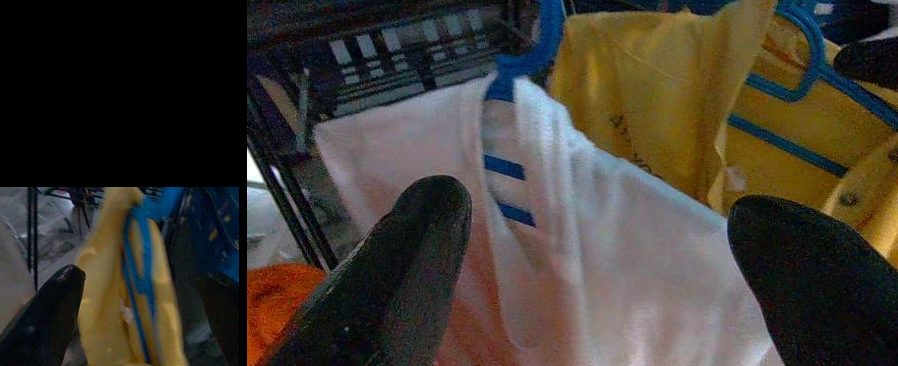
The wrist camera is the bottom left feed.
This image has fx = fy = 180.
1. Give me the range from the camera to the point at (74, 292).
9 cm.
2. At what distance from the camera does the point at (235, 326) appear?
7 cm.
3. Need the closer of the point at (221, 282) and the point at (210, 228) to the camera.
The point at (221, 282).
